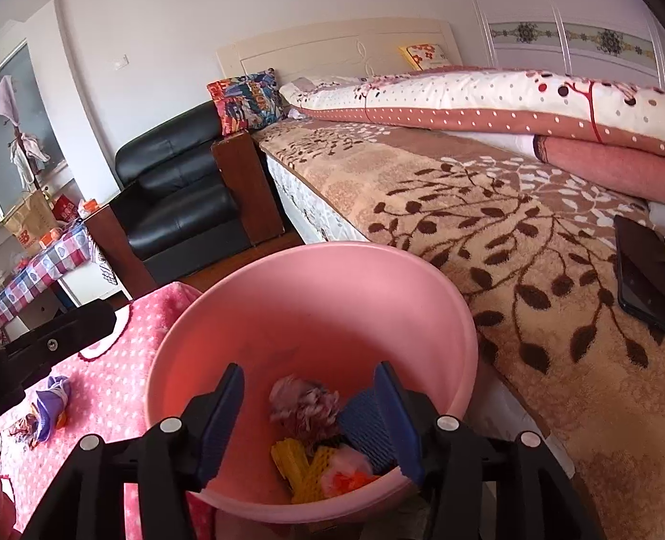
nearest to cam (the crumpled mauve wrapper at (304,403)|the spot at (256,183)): The crumpled mauve wrapper at (304,403)
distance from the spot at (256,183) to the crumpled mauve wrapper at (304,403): 1131 millimeters
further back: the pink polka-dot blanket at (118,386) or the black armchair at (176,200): The black armchair
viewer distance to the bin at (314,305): 280 millimeters
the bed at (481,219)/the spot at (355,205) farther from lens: The spot at (355,205)
